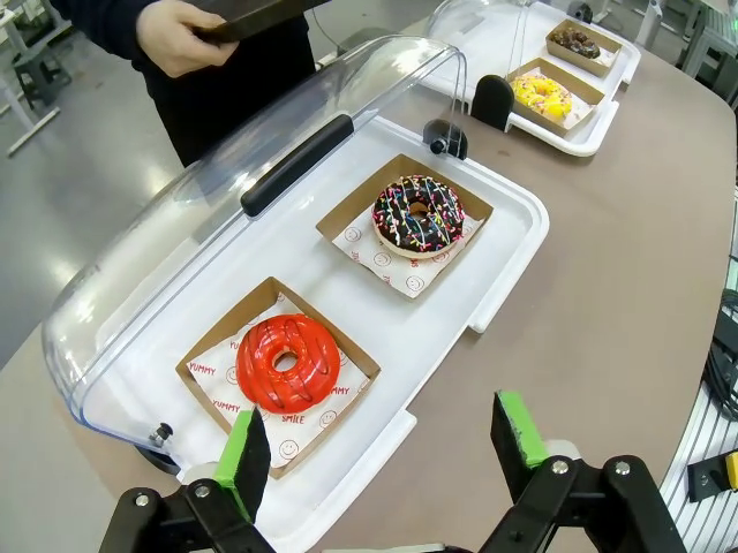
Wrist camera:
How wide is the red-glazed donut at x=298, y=388, so I know how far to open the claw (centimetres)? Answer in a sentence.
=> The estimated width of the red-glazed donut at x=298, y=388 is 9.2 centimetres.
Between the brown cardboard tray at x=262, y=296 and the red-glazed donut at x=298, y=388, which is nearer the lens? Answer in a sentence.
=> The red-glazed donut at x=298, y=388 and the brown cardboard tray at x=262, y=296 differ in depth, and the closer of them is the red-glazed donut.
